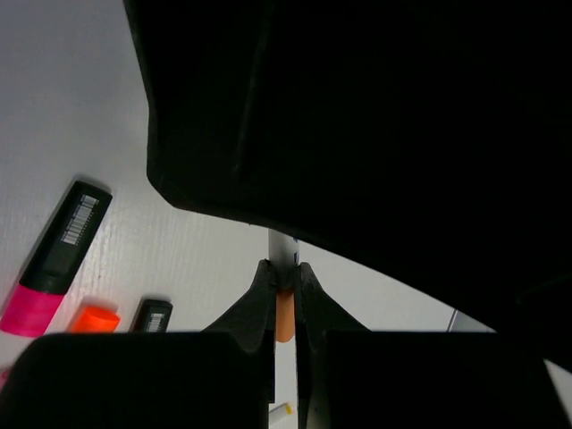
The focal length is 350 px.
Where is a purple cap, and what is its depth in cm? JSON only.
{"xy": [30, 308], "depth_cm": 21.9}
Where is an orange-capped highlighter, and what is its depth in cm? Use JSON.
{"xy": [96, 319], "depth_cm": 24.4}
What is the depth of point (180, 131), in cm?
7.3
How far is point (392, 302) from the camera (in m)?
0.45
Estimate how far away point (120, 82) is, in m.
0.22
